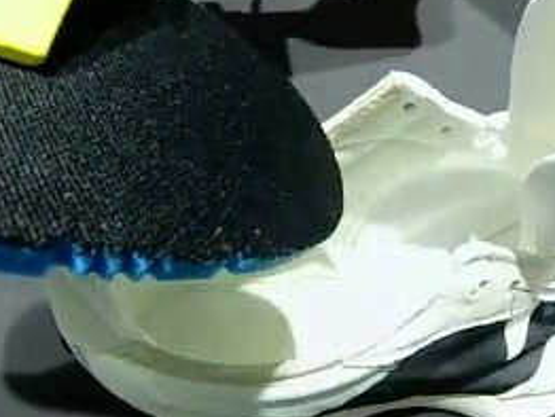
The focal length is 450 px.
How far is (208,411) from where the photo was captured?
121 mm

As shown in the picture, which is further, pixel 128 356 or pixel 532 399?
pixel 532 399

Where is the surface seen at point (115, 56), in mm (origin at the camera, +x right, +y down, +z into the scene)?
(-28, -27, 71)

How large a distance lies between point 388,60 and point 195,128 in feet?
1.008

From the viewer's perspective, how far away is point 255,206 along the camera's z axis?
71 millimetres

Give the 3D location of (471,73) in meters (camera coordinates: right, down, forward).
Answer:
(0.152, -0.115, 0.329)

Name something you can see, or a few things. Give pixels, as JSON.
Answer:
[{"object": "shoe", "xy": [433, 274]}]

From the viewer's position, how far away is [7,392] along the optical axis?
200 mm

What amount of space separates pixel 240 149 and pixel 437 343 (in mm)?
76

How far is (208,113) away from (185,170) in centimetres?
1.6

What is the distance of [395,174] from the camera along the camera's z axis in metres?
0.159

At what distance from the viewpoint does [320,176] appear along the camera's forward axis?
3.50 inches

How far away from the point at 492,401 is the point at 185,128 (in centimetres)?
16.3

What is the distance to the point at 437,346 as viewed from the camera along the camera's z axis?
11.2cm

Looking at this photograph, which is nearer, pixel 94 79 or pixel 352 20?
pixel 94 79

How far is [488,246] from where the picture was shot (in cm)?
9.9

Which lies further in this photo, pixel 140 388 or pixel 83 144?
pixel 140 388

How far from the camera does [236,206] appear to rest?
68 millimetres
